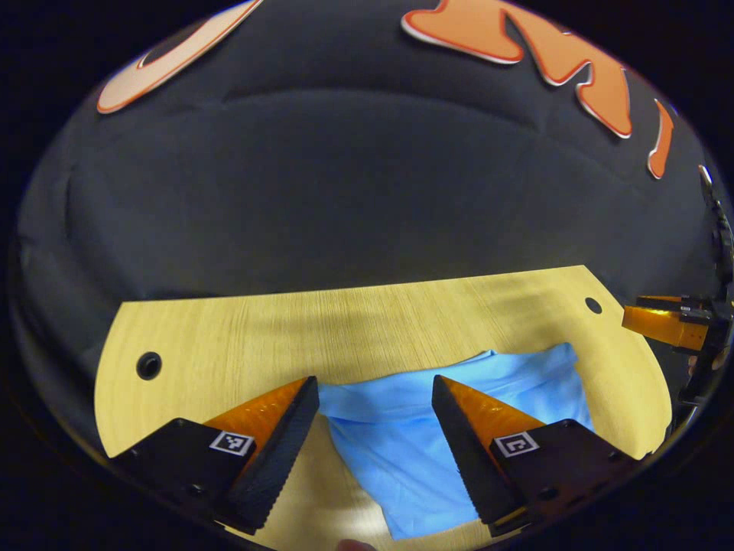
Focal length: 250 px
<question>How far does the camera sit from the wooden table at pixel x=230, y=337 in centimeters?</question>
<answer>30.7 centimeters</answer>
<question>How much distance separates the camera from the spot at pixel x=425, y=121 in centimeters?</question>
<answer>18.4 centimeters</answer>
<question>Hey, which is nearer the camera, the spot at pixel x=410, y=256 or the spot at pixel x=341, y=438?</question>
<answer>the spot at pixel x=341, y=438</answer>
<question>Estimate the extra distance from the camera to the spot at pixel x=250, y=317 compared with the spot at pixel x=292, y=428. Use centimeters.</question>
<answer>25.2 centimeters</answer>
